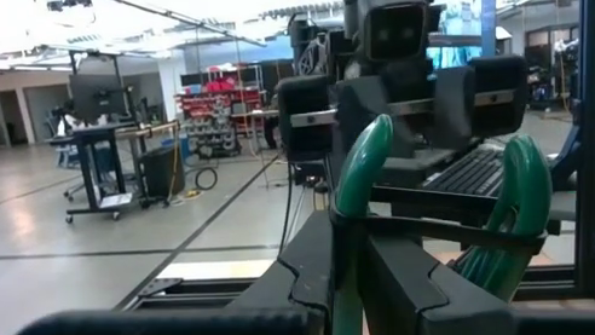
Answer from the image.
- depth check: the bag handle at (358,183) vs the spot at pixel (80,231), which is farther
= spot at pixel (80,231)
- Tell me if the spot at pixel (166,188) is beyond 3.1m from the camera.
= yes
